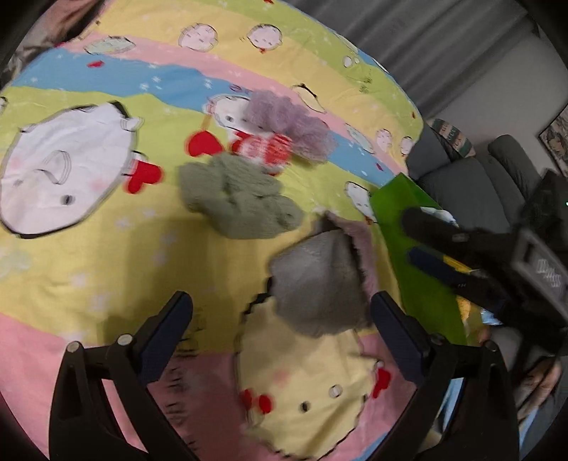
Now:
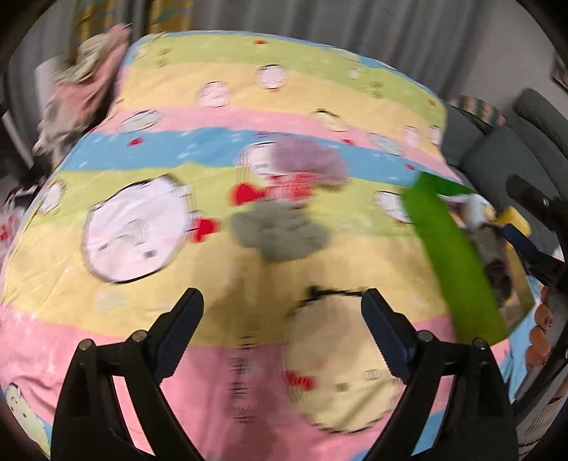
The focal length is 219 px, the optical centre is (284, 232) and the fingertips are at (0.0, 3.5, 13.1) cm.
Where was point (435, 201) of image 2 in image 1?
[408, 206]
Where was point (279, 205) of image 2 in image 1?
[247, 165]
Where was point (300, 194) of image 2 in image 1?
[276, 157]
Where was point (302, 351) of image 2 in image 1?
[261, 361]
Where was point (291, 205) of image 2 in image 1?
[263, 168]
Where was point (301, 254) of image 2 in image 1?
[265, 233]
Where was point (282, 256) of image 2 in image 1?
[242, 231]
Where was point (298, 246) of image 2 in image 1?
[265, 221]
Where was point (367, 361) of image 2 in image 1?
[332, 376]
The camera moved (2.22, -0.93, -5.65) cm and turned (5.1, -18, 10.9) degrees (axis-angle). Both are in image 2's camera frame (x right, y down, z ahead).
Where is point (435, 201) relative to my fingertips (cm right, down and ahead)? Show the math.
Same point in image 1: (408, 206)
Lens distortion: too large to triangulate
Depth ≈ 25.0 cm
Right of the camera ≈ 21.1 cm
Down from the camera ≈ -4.3 cm
From the fingertips = (right, down, depth) - fingertips = (21.1, -4.3, 25.0) - (0.0, 3.5, 13.1) = (21.1, -7.8, 11.9) cm
Would closing now pinch that exact spot? no
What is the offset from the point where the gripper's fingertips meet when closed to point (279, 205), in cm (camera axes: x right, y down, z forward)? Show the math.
Same point in image 1: (247, 165)
Lens distortion: small
With the camera's turn undone = (247, 165) rotated by (-5.1, 18, -10.9) degrees = (306, 188)
Disparity in x = 306 - 279 = 27 px
Pixels from centre = 306 - 284 = 22 px
Depth = (focal length × move right - pixels from centre × move ahead) / disparity = (219 × 2.22 - 22 × (-5.65)) / 27 = (486.18 - (-124.3)) / 27 = 610.48 / 27 = 22.6 cm
Right of the camera = (x - centre x) × depth / focal length = (279 - 284) × 22.6 / 219 = -0.5 cm
Down from the camera = (y - centre y) × depth / focal length = (205 - 232) × 22.6 / 219 = -2.8 cm
From the fingertips = (right, down, depth) - fingertips = (-0.5, -2.8, 22.6) - (0.0, 3.5, 13.1) = (-0.5, -6.3, 9.5) cm
Would closing now pinch that exact spot? no
